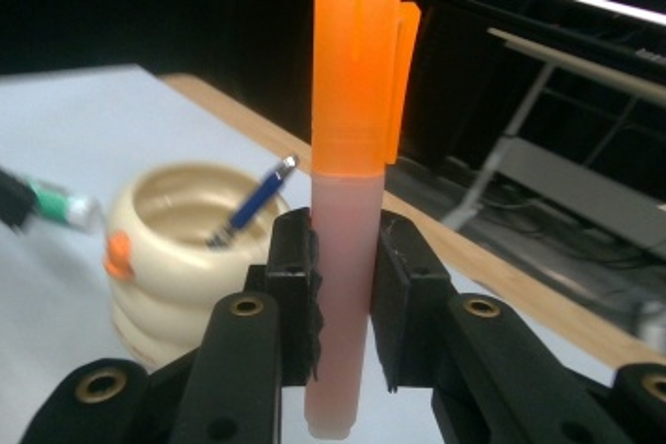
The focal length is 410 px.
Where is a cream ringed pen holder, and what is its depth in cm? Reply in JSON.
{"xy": [172, 275], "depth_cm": 18.5}
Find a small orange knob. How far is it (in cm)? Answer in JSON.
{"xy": [118, 250], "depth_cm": 18.8}
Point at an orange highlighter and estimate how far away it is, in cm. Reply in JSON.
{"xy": [364, 28], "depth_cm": 7.1}
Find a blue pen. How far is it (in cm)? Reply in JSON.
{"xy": [271, 183], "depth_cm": 22.7}
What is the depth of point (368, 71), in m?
0.074
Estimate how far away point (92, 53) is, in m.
1.107
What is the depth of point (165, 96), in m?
0.535
